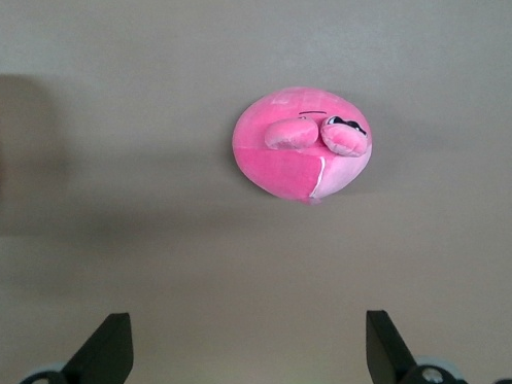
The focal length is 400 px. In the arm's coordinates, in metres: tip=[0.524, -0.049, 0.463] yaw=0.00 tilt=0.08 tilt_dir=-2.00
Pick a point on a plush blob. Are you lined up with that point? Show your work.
Plush blob: at (287, 158)
Where the gripper would land: (273, 170)
Gap right in the picture ≈ 0.018 m
Gap up in the picture ≈ 0.018 m
Picture right, in the arm's axes = (cos(yaw), sin(yaw)) = (cos(0.00), sin(0.00)) = (1.000, 0.000)
Picture up, in the arm's axes = (-sin(yaw), cos(yaw)) = (0.000, 1.000)
Move = gap right · picture right + gap up · picture up = 0.018 · (1.000, 0.000) + 0.018 · (0.000, 1.000) = (0.018, 0.018) m
Target = tip + move = (0.524, -0.049) + (0.018, 0.018) = (0.542, -0.031) m
Length of the move = √(0.018² + 0.018²) = 0.025 m
Lined up (within 0.02 m)? 0.025 ≥ 0.02, so no
